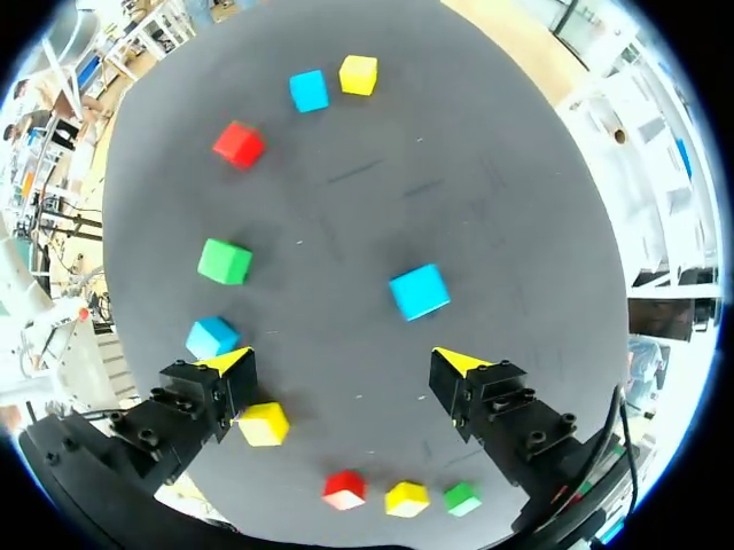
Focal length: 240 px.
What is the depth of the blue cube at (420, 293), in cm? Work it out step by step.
Real size ≈ 3.0 cm
Opposite edges: (411, 272), (429, 312)
Apparent size = √((429 - 411)² + (312 - 272)²) = 44 px
Distance from the camera = focal length × real size / apparent size = 240 × 3.0 / 44 = 16.4 cm
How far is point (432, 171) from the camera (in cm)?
19.0
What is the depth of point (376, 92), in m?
0.198
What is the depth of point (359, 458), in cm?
17.8
